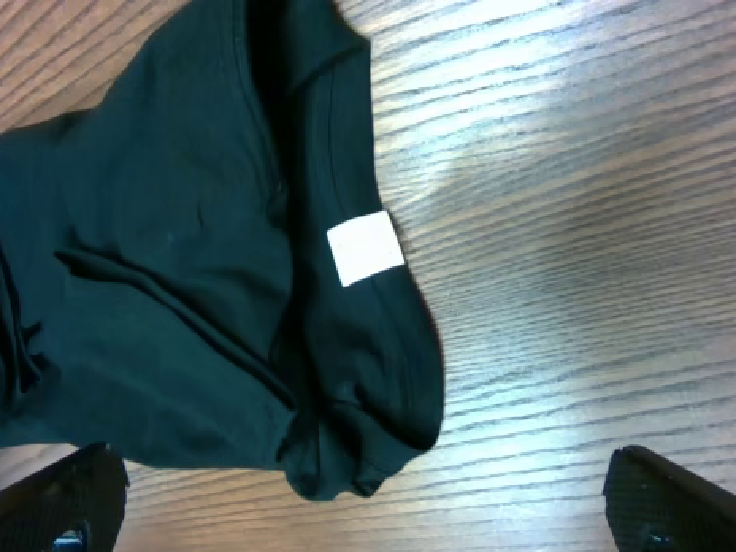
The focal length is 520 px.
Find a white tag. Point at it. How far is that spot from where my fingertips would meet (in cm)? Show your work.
Where the fingertips would meet: at (363, 472), depth ≈ 9.5 cm
White tag: at (360, 238), depth ≈ 22.9 cm
Forward = object depth − fingertip depth = 22.9 − 9.5 = 13.4 cm
Right of the fingertips ≈ -0.2 cm
Down from the fingertips ≈ -5.5 cm
Distance = √(forward² + right² + down²) = √(13.4² + (-0.2)² + (-5.5)²) = 14.5 cm
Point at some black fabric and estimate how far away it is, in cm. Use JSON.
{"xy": [107, 302], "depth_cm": 25.9}
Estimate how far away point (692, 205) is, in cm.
19.1
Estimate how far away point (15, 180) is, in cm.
27.1
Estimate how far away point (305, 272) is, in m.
0.243
